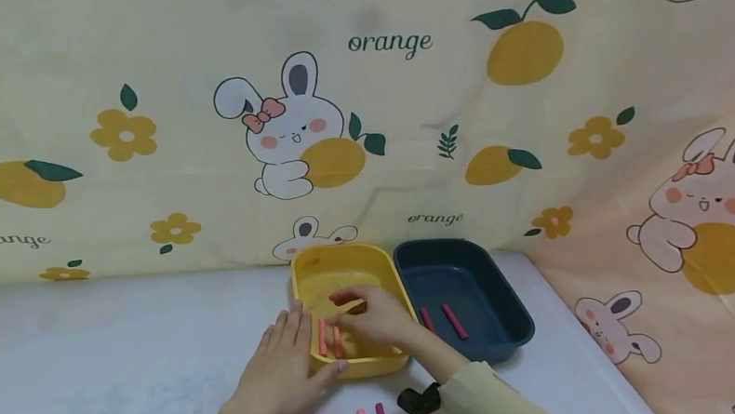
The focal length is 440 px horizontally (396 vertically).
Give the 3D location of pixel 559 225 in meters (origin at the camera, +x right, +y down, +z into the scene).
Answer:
(0.324, 0.035, 0.776)

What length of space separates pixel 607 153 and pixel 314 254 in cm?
46.4

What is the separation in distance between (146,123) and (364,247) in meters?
0.402

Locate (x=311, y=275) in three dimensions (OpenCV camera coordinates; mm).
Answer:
(-94, 126, 728)

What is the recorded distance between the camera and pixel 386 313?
1.784ft

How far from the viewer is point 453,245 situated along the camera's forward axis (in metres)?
0.863

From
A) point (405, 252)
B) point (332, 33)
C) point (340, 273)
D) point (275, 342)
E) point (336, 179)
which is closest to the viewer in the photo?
point (332, 33)

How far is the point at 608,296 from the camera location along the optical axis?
68.0cm

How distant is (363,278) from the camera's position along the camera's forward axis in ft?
2.473

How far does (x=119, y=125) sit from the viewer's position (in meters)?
0.481

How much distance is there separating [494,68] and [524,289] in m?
0.447

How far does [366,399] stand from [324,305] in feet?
0.590

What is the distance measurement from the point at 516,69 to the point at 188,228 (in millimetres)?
500

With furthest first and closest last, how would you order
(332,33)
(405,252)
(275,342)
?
(405,252), (275,342), (332,33)

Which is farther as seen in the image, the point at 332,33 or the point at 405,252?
the point at 405,252

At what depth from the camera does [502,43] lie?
0.518 m

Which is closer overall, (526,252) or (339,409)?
(339,409)

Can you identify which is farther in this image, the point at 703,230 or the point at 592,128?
the point at 592,128

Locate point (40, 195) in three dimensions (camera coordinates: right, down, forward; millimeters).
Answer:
(-402, -16, 523)

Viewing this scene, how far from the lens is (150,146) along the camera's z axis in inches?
20.15

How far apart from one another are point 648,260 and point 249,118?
559 millimetres

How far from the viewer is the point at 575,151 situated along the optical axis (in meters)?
0.663

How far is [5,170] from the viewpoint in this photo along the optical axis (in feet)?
1.583
